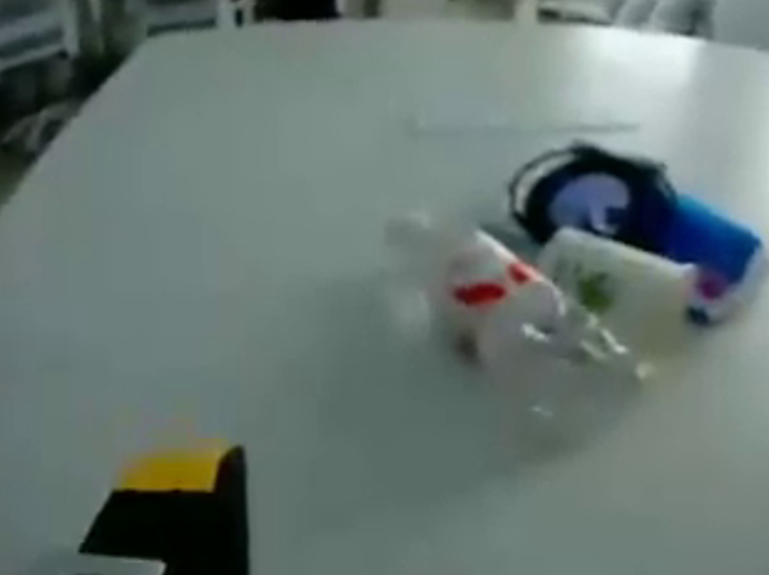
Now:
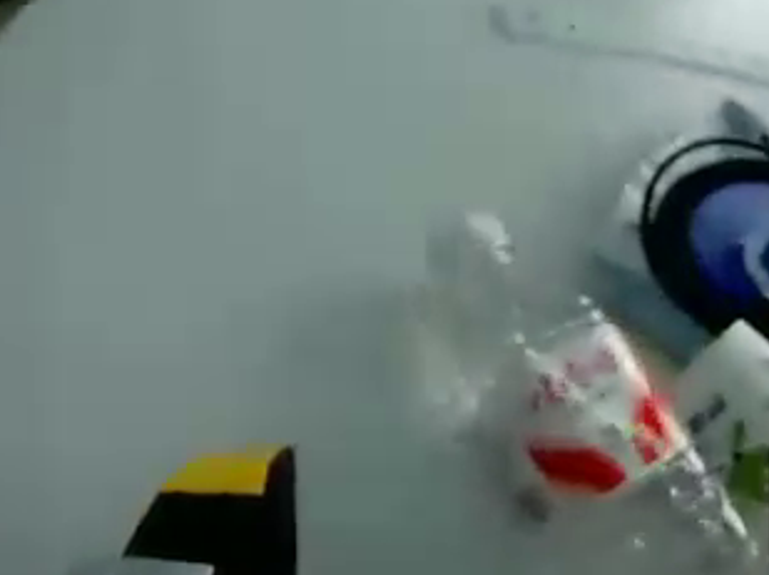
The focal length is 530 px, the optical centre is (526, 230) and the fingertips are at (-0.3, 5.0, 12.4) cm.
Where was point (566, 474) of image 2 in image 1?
[475, 298]
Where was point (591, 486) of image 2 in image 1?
[490, 299]
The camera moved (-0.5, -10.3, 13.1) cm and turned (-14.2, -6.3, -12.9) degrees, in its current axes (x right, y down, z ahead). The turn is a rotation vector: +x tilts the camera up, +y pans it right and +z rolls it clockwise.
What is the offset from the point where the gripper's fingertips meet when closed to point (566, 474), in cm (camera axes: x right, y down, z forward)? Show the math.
Match in image 1: (475, 298)
Lens distortion: noticeable, but triangulation still works here
Corrected for the turn = (475, 298) rotated by (14.2, 6.3, 12.9) degrees = (534, 160)
Shift in y = 160 − 474 = -314 px
Pixels from centre = 160 − 230 = -70 px
Depth = (focal length × move down − pixels from centre × move ahead) / shift = (530 × (-10.3) − (-70) × 13.1) / (-314) = (-5459 − (-917)) / (-314) = -4542 / (-314) = 14.5 cm
Right of the camera ≈ 1.2 cm
Down from the camera ≈ 7.2 cm
Offset = (right, down, depth) − fingertips = (1.2, 7.2, 14.5) − (-0.3, 5.0, 12.4) = (1.5, 2.2, 2.1) cm
Would the fingertips close on that exact spot? no
